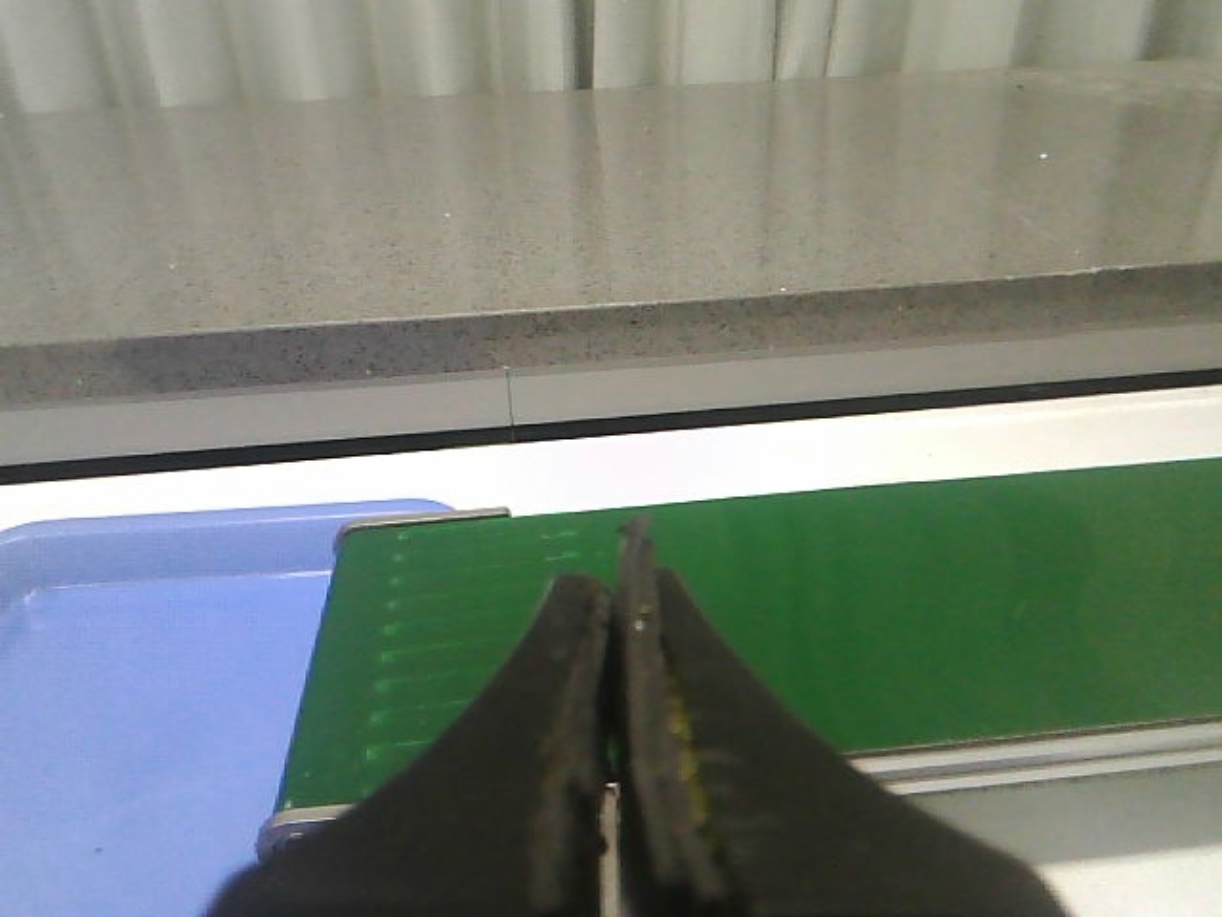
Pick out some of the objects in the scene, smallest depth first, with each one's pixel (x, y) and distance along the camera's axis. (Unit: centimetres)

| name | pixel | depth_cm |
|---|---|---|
| green board | [961, 610] | 37.4 |
| blue tray | [153, 669] | 44.7 |

